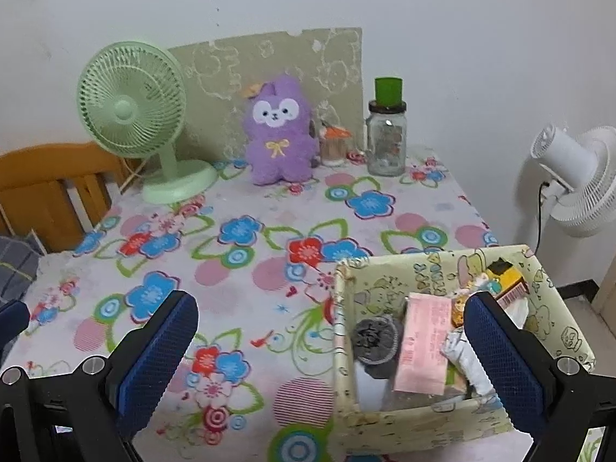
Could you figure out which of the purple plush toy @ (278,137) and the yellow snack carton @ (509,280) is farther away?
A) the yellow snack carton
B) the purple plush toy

B

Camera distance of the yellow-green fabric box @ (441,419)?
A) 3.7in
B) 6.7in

B

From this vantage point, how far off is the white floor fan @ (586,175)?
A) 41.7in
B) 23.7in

B

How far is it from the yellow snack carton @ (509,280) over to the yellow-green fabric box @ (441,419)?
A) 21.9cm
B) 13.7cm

B

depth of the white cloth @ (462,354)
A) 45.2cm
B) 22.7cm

B

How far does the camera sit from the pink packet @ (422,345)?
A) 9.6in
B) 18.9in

A

